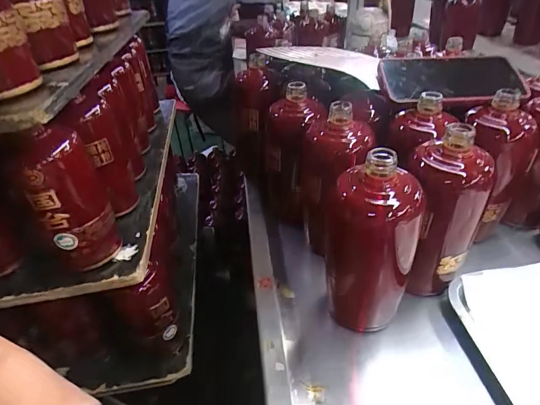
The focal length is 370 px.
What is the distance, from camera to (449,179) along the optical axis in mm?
342

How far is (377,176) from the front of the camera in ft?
1.01

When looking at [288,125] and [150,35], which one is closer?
[288,125]

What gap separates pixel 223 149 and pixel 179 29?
26.57 inches

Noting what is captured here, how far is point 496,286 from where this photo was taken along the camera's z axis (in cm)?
40.6

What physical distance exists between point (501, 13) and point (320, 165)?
1228 millimetres

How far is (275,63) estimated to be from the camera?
0.61 meters

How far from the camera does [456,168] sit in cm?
34.2

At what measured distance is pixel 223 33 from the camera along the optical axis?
1.36 meters

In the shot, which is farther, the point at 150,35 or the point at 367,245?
the point at 150,35

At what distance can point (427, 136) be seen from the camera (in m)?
0.41

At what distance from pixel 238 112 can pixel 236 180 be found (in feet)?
2.48

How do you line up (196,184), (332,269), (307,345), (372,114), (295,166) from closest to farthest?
(307,345) < (332,269) < (372,114) < (295,166) < (196,184)

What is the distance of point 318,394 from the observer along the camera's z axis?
1.108 ft

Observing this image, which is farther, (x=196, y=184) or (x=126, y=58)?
(x=196, y=184)

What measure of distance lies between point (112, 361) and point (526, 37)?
1.46m

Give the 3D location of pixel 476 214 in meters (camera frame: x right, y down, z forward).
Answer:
(0.202, 0.011, 0.361)

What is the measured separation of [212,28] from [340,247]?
1237 millimetres

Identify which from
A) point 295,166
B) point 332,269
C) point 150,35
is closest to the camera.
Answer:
point 332,269

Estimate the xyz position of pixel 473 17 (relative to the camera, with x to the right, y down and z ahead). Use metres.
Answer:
(0.546, -0.496, 0.991)

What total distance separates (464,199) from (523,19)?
1138 millimetres

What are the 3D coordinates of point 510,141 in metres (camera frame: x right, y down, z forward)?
(0.274, -0.069, 0.421)

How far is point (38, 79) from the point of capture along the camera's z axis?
1.173ft
